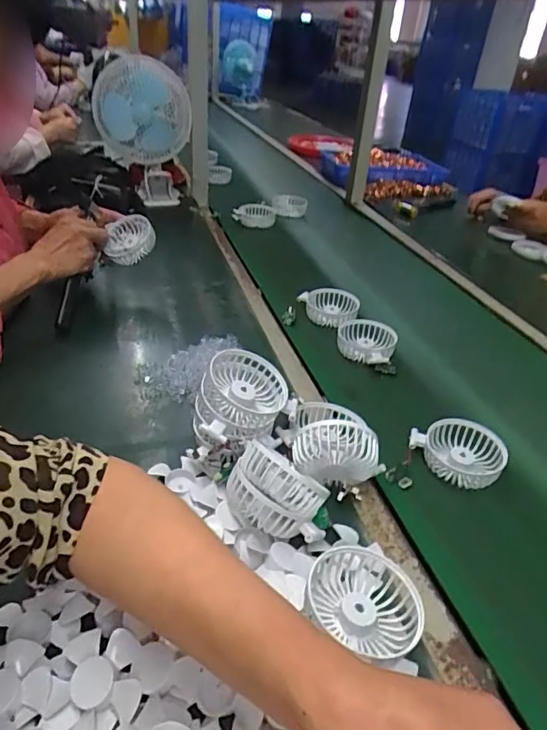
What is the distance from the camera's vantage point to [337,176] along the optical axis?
1.437m

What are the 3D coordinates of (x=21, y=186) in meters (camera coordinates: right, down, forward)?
(-0.654, -0.464, 1.286)

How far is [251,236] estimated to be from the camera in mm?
1121

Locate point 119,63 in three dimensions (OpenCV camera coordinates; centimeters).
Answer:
(-34.3, -67.2, 110.6)

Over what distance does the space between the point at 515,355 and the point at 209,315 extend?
54.2 cm

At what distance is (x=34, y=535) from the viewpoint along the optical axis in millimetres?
305

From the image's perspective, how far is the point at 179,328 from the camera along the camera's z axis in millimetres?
789

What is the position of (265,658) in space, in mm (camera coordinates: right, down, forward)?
(-4, 147, 248)

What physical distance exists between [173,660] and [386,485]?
287 millimetres

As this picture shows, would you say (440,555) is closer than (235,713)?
No

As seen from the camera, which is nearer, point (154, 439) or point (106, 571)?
point (106, 571)

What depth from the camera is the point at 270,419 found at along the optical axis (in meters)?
0.515

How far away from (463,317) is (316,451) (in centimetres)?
59.4

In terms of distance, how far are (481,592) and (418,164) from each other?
1.385 m

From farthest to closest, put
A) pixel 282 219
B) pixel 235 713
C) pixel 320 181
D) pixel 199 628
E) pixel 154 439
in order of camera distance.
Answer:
pixel 320 181
pixel 282 219
pixel 154 439
pixel 235 713
pixel 199 628

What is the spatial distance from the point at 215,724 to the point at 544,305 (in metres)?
1.091

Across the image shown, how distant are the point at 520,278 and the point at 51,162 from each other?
1.175 m

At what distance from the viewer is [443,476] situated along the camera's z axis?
0.567m

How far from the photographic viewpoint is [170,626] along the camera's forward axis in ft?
0.929

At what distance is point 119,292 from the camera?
87.8 cm

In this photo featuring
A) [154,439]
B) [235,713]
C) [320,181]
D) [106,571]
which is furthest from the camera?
[320,181]

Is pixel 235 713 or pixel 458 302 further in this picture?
pixel 458 302

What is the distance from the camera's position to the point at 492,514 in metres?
0.533
